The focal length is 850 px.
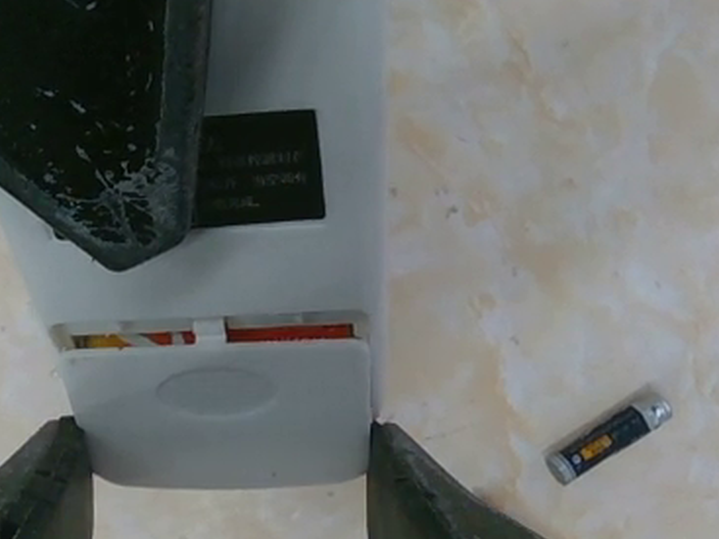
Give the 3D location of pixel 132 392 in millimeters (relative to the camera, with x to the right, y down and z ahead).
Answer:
(-36, 19, 129)

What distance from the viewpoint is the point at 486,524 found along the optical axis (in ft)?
0.323

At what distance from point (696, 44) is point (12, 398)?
0.780 feet

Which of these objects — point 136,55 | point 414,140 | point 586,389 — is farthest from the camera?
point 586,389

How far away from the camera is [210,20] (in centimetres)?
8.8

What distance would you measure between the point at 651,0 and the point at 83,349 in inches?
8.79

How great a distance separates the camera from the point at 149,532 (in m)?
0.254

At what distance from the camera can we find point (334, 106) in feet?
0.333

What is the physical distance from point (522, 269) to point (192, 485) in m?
0.158

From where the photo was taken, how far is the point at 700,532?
0.300 m

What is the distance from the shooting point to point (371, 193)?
0.366 ft

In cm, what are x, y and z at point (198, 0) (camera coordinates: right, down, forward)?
(-1.5, -2.5, 8.1)

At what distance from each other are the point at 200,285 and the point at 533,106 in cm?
18.0

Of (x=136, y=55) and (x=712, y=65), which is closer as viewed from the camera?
(x=136, y=55)

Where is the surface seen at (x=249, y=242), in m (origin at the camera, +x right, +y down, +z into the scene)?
(-0.015, -0.004, 0.113)

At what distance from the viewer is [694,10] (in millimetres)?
282

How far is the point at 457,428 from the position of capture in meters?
0.275

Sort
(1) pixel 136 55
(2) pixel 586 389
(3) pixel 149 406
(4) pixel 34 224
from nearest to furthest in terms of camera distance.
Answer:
(1) pixel 136 55 < (4) pixel 34 224 < (3) pixel 149 406 < (2) pixel 586 389

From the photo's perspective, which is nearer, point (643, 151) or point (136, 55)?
point (136, 55)

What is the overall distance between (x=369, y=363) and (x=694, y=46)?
0.202m

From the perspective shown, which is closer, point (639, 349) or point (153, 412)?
point (153, 412)

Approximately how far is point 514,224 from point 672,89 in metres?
0.066

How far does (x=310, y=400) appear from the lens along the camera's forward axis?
0.133 metres
